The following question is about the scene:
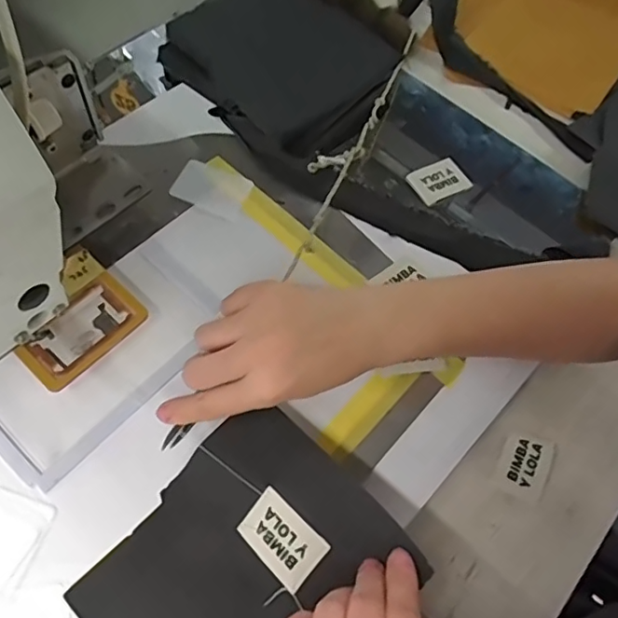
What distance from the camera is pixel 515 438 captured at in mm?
405

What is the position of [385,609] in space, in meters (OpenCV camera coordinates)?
(0.035, 0.138, 0.260)

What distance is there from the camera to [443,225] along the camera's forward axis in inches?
18.31

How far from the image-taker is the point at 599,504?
0.400 metres

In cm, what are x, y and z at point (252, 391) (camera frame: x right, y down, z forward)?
(-3.2, 4.5, 30.9)

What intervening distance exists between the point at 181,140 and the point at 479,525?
1.239ft

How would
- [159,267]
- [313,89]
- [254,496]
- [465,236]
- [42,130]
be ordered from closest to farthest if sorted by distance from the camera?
[42,130] → [254,496] → [159,267] → [465,236] → [313,89]

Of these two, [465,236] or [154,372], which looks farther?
[465,236]

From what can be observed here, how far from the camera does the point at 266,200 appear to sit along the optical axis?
45.8cm

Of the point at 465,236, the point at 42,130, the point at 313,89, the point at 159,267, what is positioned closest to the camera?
the point at 42,130

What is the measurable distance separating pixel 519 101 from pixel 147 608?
21.32 inches

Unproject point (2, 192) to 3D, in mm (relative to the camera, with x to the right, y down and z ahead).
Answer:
(-120, -46, 214)

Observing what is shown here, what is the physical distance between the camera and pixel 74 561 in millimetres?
329

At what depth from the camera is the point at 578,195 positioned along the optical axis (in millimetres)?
497

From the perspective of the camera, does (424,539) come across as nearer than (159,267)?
Yes

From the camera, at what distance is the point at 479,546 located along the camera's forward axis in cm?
37.8

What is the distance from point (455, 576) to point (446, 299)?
7.10 inches

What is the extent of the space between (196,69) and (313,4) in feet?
0.466

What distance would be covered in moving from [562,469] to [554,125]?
0.337m

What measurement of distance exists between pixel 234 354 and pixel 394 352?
0.100 m

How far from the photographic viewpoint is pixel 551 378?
0.430m

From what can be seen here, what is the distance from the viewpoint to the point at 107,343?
371 millimetres

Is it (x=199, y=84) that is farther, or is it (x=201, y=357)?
(x=199, y=84)
